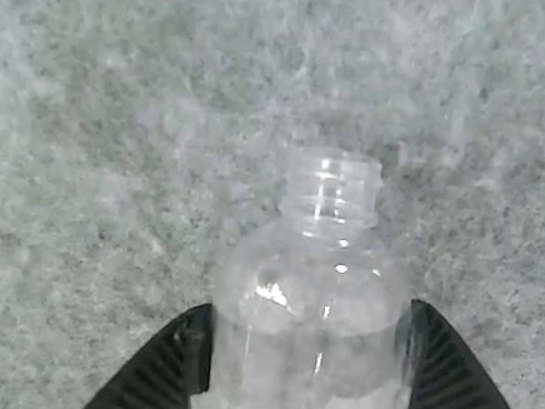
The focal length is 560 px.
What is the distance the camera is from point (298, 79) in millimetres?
119

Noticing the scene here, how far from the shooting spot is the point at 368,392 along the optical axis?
0.136 meters

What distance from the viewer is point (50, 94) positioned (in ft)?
0.404

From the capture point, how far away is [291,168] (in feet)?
0.409

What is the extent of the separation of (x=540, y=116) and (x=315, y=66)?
5.0 cm

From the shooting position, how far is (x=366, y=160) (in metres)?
0.123

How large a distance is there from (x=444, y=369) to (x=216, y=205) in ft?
0.198

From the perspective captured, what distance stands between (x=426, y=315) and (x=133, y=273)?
0.069m

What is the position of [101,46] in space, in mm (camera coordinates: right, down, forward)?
(-34, -32, 120)

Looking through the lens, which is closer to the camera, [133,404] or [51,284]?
[133,404]

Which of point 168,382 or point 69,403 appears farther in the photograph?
point 69,403

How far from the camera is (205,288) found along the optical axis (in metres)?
0.136

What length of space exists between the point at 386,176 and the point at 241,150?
0.033 meters

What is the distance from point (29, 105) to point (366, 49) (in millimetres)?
71

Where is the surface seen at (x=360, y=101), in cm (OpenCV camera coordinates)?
(1.9, -2.2, 12.0)

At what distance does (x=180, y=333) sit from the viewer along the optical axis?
118mm

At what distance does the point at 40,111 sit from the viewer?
124 mm

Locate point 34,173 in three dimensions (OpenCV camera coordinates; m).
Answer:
(-0.051, -0.007, 0.129)

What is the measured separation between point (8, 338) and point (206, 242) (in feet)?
0.183

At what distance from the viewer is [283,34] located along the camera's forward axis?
0.116 metres
